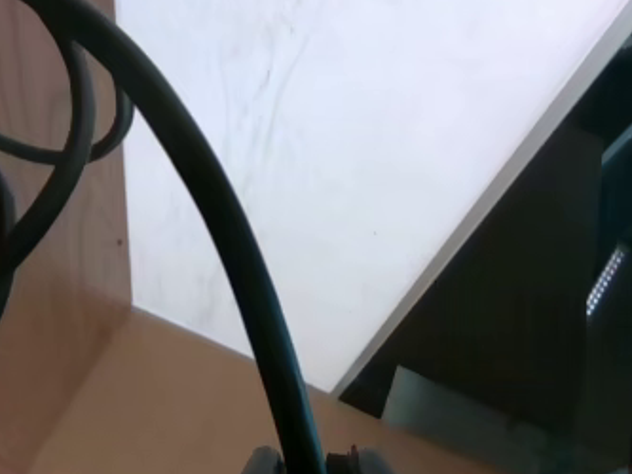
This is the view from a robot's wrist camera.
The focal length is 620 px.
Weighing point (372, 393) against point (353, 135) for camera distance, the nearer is point (353, 135).
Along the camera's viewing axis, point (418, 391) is 103.0 centimeters out.
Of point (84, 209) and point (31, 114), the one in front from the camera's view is point (31, 114).
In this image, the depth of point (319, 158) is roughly 59.8 centimeters.
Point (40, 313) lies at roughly 66.9 centimeters from the camera.
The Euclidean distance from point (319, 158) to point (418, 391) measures 57.3 centimeters.
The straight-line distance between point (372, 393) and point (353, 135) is 57.9 centimeters.
